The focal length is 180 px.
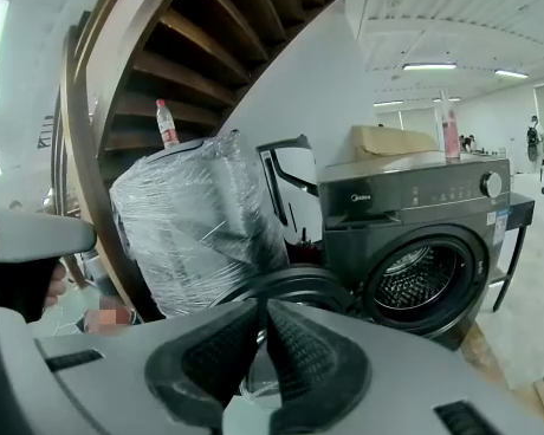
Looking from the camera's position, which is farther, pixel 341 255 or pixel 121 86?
pixel 121 86

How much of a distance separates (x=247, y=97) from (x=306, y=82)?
1.998 feet

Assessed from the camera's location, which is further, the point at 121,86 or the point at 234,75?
the point at 234,75

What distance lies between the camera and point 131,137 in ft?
3.311

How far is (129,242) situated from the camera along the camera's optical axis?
706 millimetres

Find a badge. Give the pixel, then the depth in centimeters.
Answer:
(361, 197), 42.7 centimeters

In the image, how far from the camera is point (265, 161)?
1.310 metres

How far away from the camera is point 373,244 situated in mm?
451

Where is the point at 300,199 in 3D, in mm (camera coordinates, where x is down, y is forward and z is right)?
(-138, 1337, 219)

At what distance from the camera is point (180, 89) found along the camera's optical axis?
1012 mm

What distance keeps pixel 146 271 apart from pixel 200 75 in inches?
56.04

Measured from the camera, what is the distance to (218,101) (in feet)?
4.676

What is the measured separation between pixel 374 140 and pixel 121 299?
2075mm

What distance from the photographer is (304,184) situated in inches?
51.95

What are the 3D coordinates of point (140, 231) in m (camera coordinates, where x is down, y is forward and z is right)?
(0.060, 0.640, -0.549)

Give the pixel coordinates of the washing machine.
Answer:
(420, 251)

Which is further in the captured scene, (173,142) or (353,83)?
(353,83)

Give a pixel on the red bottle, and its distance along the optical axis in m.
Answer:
(168,124), 0.623 m

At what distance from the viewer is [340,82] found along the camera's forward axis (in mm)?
1417

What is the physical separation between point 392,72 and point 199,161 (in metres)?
4.619
